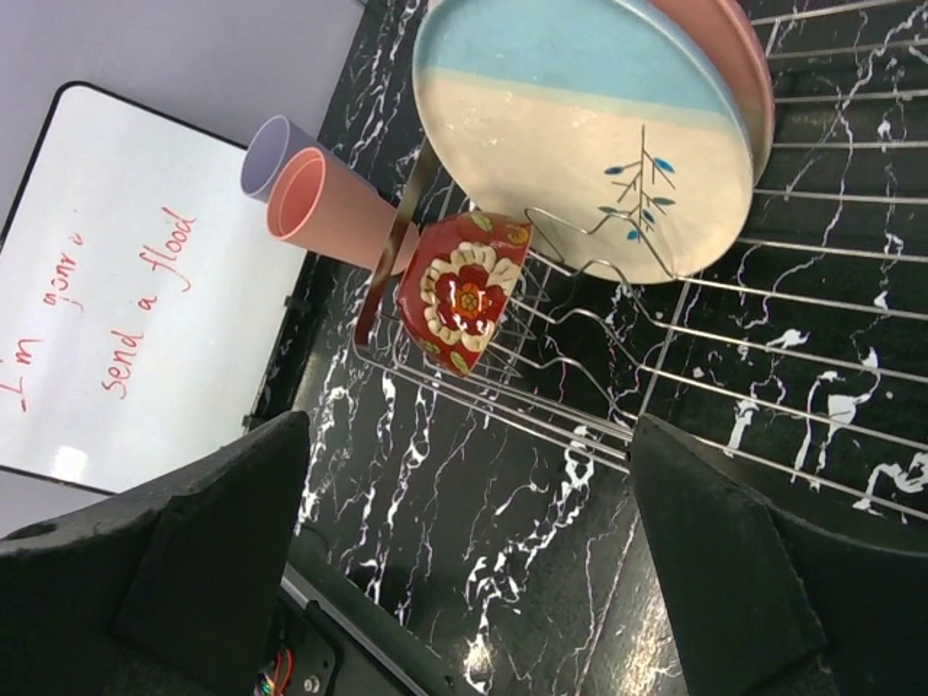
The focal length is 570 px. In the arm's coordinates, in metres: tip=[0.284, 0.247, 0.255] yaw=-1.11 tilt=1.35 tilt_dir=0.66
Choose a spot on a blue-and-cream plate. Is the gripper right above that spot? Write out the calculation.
Blue-and-cream plate: at (577, 109)
Going straight down, the gripper lands at: (746, 514)
Offset right in the picture ~ -0.004 m
Offset up in the picture ~ 0.190 m
Picture right, in the arm's axes = (cos(yaw), sin(yaw)) = (cos(-1.11), sin(-1.11)) = (0.445, -0.896)
Picture up, in the arm's axes = (-sin(yaw), cos(yaw)) = (0.896, 0.445)
Move = offset right * picture right + offset up * picture up = -0.004 * (0.445, -0.896) + 0.190 * (0.896, 0.445) = (0.168, 0.088) m
New position = tip + move = (0.284, 0.247) + (0.168, 0.088) = (0.452, 0.335) m
Length of the move = sqrt(0.168**2 + 0.088**2) = 0.190 m
Lined up (within 0.02 m)? 0.190 >= 0.02, so no
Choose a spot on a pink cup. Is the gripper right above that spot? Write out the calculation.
Pink cup: at (326, 210)
Going straight down, the gripper lands at: (746, 514)
Offset right in the picture ~ -0.248 m
Offset up in the picture ~ 0.257 m
Picture right, in the arm's axes = (cos(yaw), sin(yaw)) = (cos(-1.11), sin(-1.11)) = (0.445, -0.896)
Picture up, in the arm's axes = (-sin(yaw), cos(yaw)) = (0.896, 0.445)
Move = offset right * picture right + offset up * picture up = -0.248 * (0.445, -0.896) + 0.257 * (0.896, 0.445) = (0.120, 0.337) m
New position = tip + move = (0.284, 0.247) + (0.120, 0.337) = (0.404, 0.584) m
Length of the move = sqrt(0.120**2 + 0.337**2) = 0.358 m
Lined up (within 0.02 m)? 0.358 >= 0.02, so no
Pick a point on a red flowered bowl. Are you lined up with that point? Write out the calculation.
Red flowered bowl: at (466, 267)
Going straight down, the gripper lands at: (746, 514)
Offset right in the picture ~ -0.096 m
Offset up in the picture ~ 0.140 m
Picture right, in the arm's axes = (cos(yaw), sin(yaw)) = (cos(-1.11), sin(-1.11)) = (0.445, -0.896)
Picture up, in the arm's axes = (-sin(yaw), cos(yaw)) = (0.896, 0.445)
Move = offset right * picture right + offset up * picture up = -0.096 * (0.445, -0.896) + 0.140 * (0.896, 0.445) = (0.083, 0.148) m
New position = tip + move = (0.284, 0.247) + (0.083, 0.148) = (0.367, 0.395) m
Length of the move = sqrt(0.083**2 + 0.148**2) = 0.170 m
Lined up (within 0.02 m)? 0.170 >= 0.02, so no
